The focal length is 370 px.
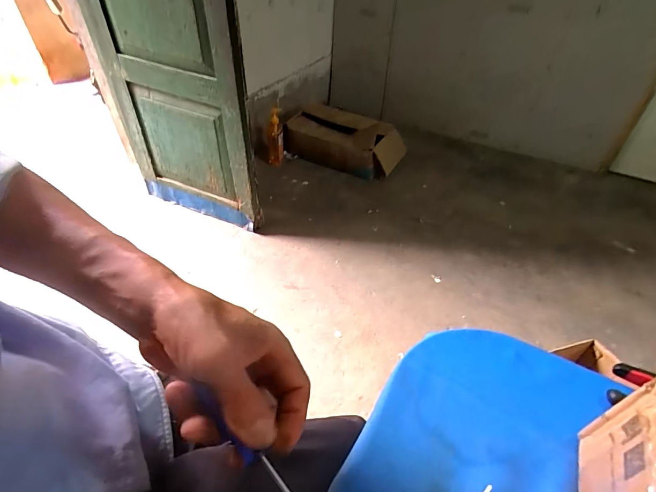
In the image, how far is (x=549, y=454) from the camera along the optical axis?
0.30 metres

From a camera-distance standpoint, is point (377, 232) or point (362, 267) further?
point (377, 232)

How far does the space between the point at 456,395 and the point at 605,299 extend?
120.6 centimetres

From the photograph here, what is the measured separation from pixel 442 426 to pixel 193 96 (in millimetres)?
1185

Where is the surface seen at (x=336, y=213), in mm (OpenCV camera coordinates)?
(35, -140, 1574)

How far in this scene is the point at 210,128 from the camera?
1.22 meters

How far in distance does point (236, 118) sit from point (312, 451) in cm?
105.1

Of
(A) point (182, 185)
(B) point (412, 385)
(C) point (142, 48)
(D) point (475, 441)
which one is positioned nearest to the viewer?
(D) point (475, 441)

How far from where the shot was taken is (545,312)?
1211mm

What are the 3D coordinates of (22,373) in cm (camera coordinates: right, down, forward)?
(-25.8, 10.8, 31.3)

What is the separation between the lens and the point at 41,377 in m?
0.32

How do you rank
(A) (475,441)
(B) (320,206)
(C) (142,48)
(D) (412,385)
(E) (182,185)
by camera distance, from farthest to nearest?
(B) (320,206) > (E) (182,185) > (C) (142,48) > (D) (412,385) > (A) (475,441)

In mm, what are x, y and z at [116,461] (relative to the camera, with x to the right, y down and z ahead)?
(-169, 172, 295)

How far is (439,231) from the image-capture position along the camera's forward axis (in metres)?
1.49

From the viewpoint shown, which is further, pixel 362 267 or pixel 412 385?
pixel 362 267

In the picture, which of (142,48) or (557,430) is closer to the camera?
(557,430)

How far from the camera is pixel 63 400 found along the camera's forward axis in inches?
12.37

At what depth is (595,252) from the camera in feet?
4.69

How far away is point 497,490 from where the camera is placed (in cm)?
28.1

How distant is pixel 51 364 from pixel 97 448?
3.59 inches

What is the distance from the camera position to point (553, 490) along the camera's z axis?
28.4 cm

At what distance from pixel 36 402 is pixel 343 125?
1718 mm

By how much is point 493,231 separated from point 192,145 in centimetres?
119.3
